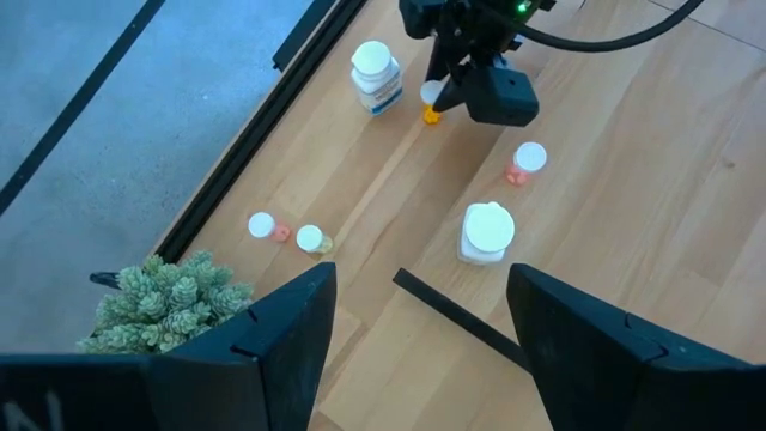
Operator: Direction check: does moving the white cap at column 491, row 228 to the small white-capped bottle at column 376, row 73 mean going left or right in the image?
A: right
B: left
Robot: B: left
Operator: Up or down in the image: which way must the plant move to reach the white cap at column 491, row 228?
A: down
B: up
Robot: B: up
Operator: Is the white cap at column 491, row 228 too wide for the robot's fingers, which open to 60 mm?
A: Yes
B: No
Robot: B: No
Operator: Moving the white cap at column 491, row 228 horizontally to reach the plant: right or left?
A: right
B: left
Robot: B: left
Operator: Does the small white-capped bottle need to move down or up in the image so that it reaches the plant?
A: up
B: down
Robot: B: down
